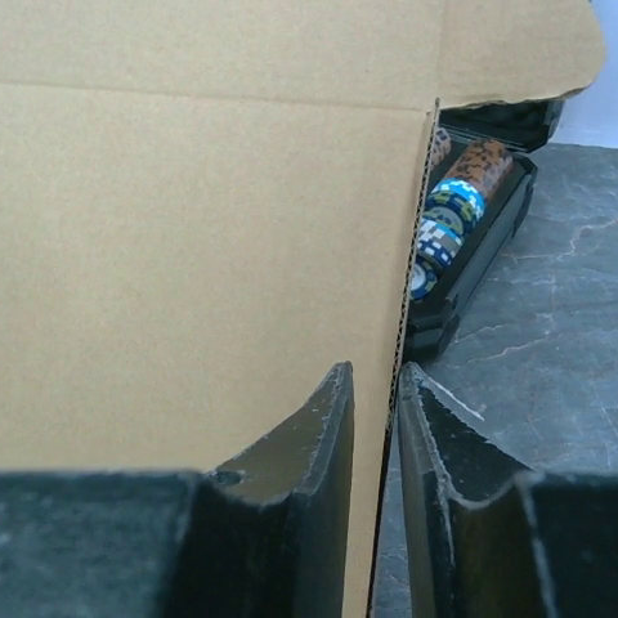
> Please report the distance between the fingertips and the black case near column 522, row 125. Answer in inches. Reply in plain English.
Measured at the fingertips, my distance to the black case is 13.5 inches.
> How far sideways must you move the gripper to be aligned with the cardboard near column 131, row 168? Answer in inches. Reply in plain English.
The left/right gap between the gripper fingers and the cardboard near column 131, row 168 measures 3.4 inches left.
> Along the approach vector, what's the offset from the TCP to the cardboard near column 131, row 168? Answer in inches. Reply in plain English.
To be level with the cardboard near column 131, row 168, the gripper must still advance 3.2 inches.
